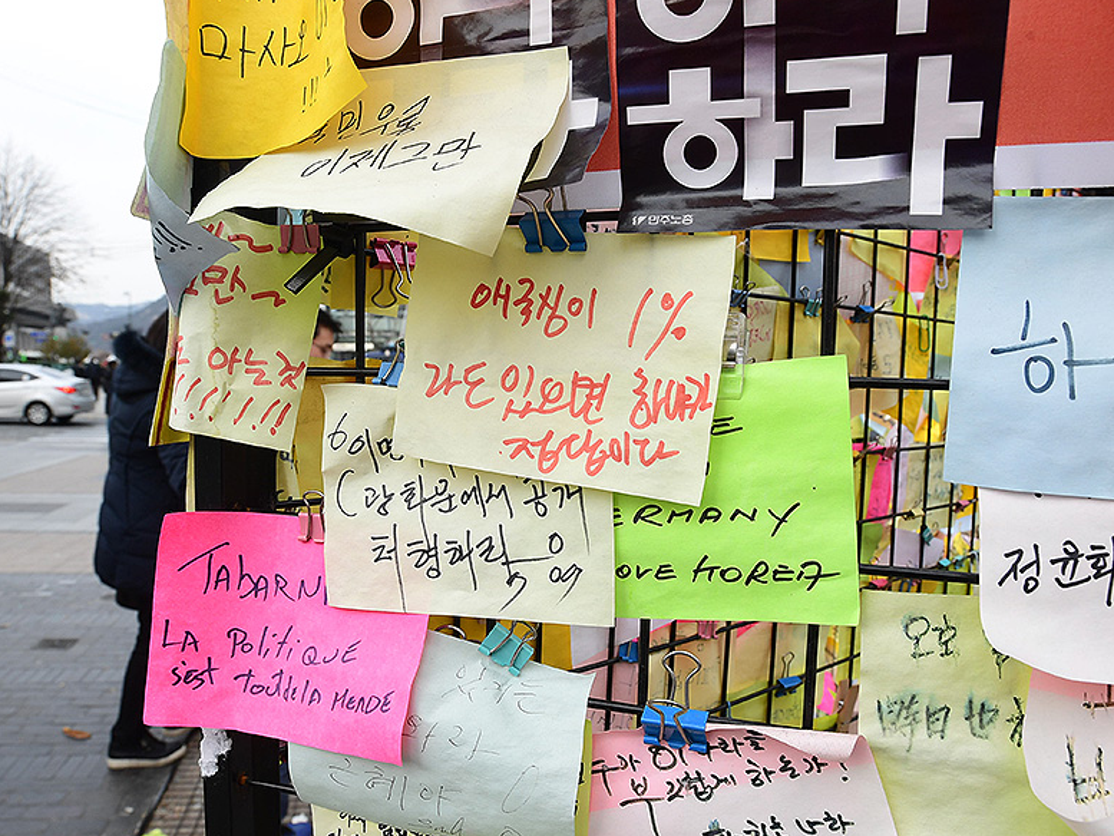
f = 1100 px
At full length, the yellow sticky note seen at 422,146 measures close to 12.3 centimeters.
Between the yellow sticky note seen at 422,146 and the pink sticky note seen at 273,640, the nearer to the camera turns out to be the yellow sticky note.
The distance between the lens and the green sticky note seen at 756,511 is 34.8 centimeters.
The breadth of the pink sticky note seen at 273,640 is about 7.7 centimeters.
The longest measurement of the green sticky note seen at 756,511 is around 9.6 centimeters.
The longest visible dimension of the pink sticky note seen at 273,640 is 10.8 centimeters.
